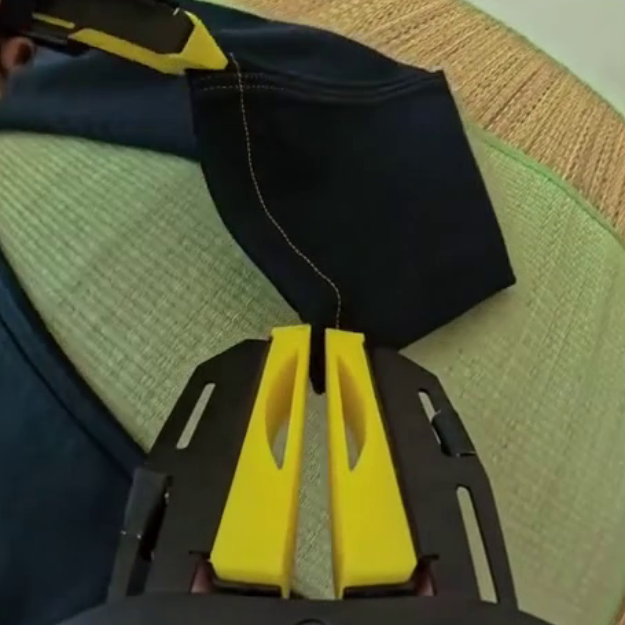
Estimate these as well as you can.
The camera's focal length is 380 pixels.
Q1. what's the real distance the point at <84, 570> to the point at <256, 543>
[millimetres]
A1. 163

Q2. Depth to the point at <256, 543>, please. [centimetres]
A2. 5.9

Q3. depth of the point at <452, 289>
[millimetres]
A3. 216

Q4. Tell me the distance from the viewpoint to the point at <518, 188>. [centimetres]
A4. 27.1

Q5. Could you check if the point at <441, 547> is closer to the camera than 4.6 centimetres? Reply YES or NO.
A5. NO

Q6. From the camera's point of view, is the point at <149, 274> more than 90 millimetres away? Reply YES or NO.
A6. YES

